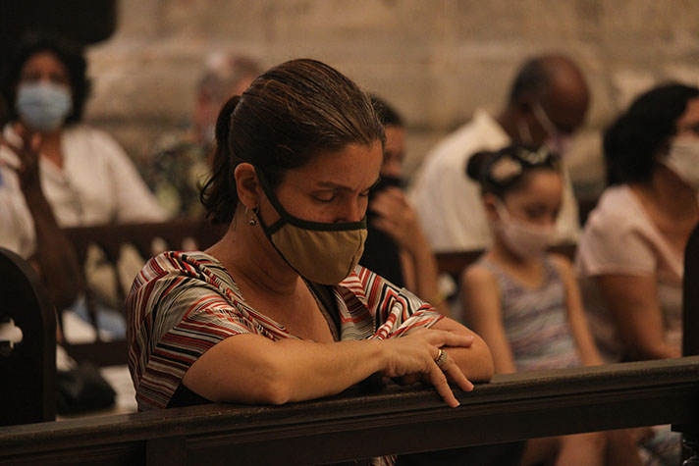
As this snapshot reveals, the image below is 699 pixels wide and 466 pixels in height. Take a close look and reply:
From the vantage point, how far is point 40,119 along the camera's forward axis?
10.4 m

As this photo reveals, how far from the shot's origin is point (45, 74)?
10.4m

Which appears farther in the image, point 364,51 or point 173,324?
point 364,51

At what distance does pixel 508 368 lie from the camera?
6602mm

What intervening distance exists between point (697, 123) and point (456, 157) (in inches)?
152

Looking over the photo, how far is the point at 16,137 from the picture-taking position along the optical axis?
8961 millimetres

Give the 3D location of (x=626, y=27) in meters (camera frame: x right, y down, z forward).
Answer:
(2.19, -1.62, 16.53)

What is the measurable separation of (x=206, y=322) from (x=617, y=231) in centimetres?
444

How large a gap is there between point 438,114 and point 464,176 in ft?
13.5

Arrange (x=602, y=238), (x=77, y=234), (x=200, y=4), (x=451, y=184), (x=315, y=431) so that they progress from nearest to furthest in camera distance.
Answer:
(x=315, y=431)
(x=602, y=238)
(x=77, y=234)
(x=451, y=184)
(x=200, y=4)

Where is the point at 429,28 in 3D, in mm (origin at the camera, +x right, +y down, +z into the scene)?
(610, -1557, 15969)

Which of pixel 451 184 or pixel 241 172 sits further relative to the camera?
pixel 451 184

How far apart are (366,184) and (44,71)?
685 centimetres

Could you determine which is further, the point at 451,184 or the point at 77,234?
the point at 451,184

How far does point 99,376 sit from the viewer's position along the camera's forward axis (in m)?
6.90

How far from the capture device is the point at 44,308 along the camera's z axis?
4.36 meters

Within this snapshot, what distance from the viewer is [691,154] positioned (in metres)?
8.04

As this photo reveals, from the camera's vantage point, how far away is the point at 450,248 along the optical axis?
11641mm

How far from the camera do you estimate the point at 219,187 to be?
419 centimetres

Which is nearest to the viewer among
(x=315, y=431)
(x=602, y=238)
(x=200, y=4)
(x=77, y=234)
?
(x=315, y=431)

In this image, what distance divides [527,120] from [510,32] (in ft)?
12.1

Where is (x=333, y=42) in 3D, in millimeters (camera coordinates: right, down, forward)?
(-123, -1442, 15859)

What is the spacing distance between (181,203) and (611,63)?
183 inches
